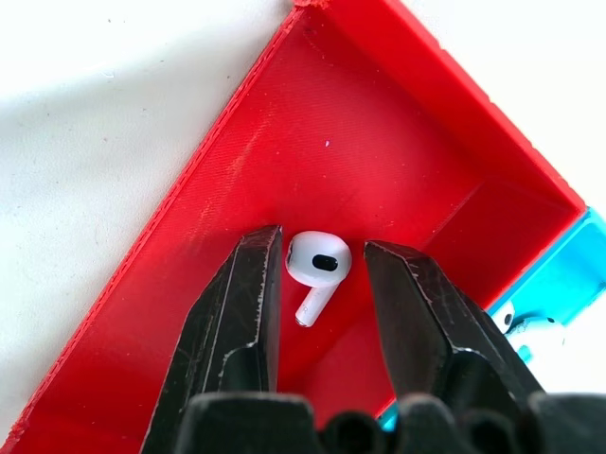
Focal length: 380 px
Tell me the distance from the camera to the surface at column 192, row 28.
8.3 centimetres.
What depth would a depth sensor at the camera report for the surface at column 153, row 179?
9.3 centimetres.
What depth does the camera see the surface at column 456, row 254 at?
10.2 centimetres.
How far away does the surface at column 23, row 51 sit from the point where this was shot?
8.0 centimetres.
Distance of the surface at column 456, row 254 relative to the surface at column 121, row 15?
10.1 centimetres.
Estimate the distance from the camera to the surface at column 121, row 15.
8.0 centimetres.
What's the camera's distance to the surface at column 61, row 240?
9.6 centimetres.
